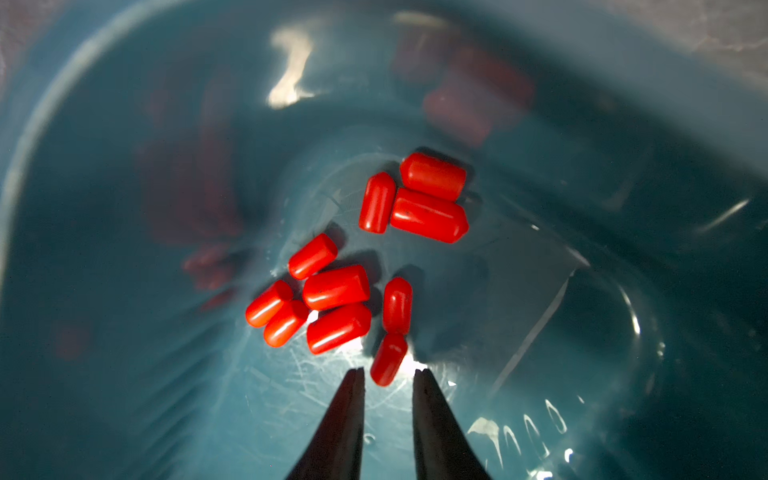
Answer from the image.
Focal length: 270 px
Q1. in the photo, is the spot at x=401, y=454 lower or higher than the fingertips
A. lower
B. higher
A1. A

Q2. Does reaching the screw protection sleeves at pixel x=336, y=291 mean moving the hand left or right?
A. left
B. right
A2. A

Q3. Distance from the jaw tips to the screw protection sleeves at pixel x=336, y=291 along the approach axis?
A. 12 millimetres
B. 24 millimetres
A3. A

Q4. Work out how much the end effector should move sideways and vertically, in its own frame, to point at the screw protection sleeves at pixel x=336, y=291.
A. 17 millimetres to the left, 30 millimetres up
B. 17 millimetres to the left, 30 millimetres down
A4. A

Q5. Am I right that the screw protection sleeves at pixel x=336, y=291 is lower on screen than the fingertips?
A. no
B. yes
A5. A

